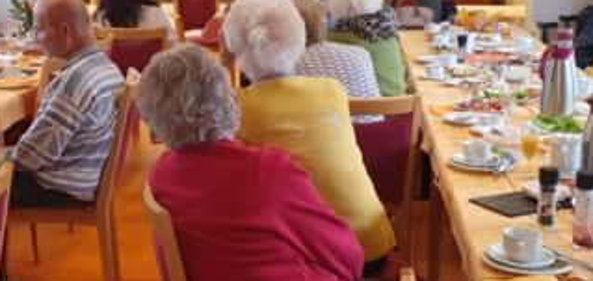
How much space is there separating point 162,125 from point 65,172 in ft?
4.47

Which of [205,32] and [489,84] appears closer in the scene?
[489,84]

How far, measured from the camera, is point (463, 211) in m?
2.34

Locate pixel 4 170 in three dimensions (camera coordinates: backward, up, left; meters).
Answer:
(-2.20, -0.07, 0.71)

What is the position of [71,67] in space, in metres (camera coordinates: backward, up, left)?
(-3.21, 0.25, 0.79)

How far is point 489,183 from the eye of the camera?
102 inches

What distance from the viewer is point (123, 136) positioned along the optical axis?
3.36 m

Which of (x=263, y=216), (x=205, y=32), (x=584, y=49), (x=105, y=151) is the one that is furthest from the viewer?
(x=205, y=32)

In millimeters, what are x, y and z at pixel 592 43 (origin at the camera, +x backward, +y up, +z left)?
(-5222, 529, -1598)

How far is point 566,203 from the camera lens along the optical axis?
2390mm

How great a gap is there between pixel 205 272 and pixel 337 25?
2237mm

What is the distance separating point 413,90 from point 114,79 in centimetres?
145

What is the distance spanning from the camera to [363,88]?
337 cm

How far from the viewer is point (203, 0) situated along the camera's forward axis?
728cm

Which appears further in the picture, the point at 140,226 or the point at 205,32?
the point at 205,32

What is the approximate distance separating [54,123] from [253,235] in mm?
1514

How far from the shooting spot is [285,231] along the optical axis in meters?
1.89

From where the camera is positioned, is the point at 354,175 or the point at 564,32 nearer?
the point at 354,175

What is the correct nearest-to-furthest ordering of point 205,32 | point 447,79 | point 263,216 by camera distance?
1. point 263,216
2. point 447,79
3. point 205,32

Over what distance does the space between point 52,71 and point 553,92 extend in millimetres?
2012

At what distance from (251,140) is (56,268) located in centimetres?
163

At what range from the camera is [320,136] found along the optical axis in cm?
255

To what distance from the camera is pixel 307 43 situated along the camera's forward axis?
11.0 feet
